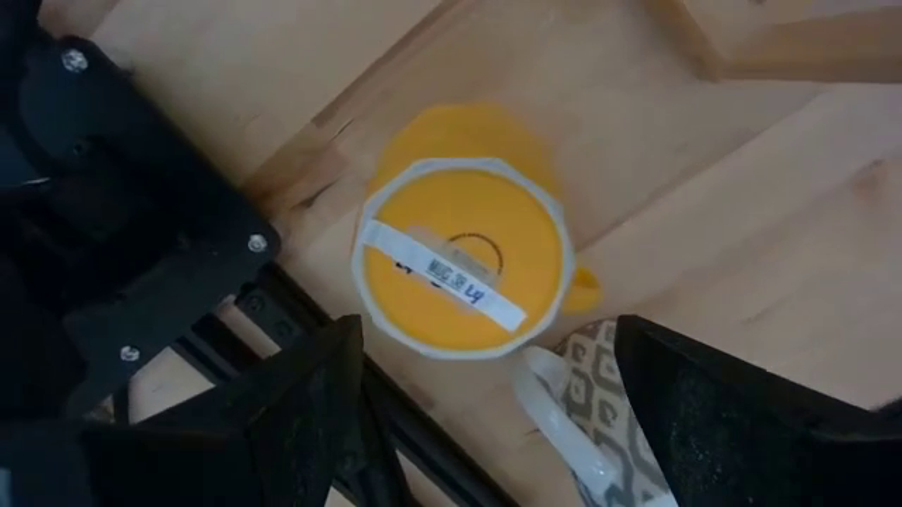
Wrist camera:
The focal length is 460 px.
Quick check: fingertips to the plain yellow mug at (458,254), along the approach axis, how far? It's 0.040 meters.
